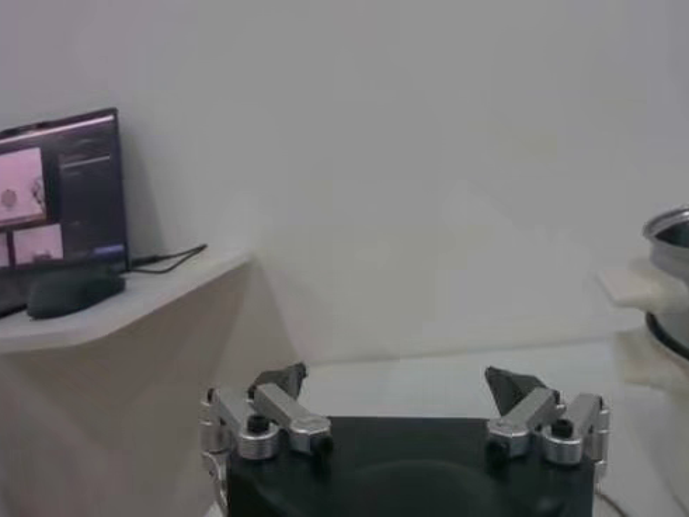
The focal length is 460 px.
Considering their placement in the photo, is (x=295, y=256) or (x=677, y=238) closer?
(x=677, y=238)

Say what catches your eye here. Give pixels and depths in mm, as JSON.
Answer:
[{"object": "laptop", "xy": [35, 197], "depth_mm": 774}]

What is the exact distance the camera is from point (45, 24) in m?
0.76

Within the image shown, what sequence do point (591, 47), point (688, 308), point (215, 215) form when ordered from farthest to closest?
point (215, 215) → point (591, 47) → point (688, 308)

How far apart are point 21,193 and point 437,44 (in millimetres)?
690

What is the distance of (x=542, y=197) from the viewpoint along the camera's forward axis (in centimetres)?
61.9

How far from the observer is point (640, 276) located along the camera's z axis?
0.31 meters

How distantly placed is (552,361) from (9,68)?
3.142 ft

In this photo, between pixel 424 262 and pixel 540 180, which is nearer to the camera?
pixel 540 180

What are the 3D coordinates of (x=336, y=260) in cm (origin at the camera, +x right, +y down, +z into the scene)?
(-1.2, 0.3, 71.0)

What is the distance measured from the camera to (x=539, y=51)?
1.935ft

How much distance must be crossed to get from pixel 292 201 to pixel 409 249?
0.19 m

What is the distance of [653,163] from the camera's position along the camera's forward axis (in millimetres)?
577

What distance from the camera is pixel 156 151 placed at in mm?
753

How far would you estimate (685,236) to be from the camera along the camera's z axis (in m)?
0.39

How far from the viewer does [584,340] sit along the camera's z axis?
638 millimetres

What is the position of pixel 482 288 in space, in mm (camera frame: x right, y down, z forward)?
(201, 44, 662)

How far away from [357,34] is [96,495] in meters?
0.96
